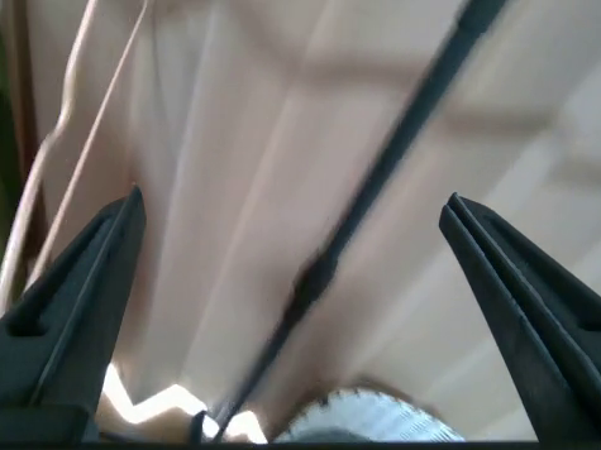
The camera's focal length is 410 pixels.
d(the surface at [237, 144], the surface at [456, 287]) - 17 inches
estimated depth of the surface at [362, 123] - 20 inches
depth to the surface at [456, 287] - 28 inches
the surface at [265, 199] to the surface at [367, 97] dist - 8 inches
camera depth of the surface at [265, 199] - 23 inches
